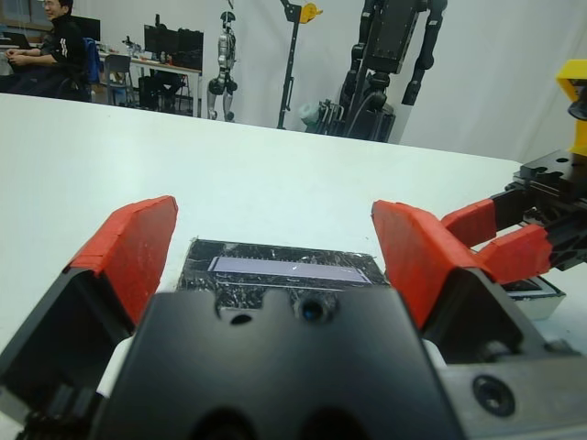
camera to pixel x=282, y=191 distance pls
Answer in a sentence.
Along the camera's viewing axis, pixel x=282, y=191 is 30.9 centimetres out.

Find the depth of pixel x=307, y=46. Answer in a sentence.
Pixel x=307, y=46 sits 196.4 centimetres from the camera.

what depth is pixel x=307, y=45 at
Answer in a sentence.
Pixel x=307, y=45 is at a depth of 196.1 centimetres.

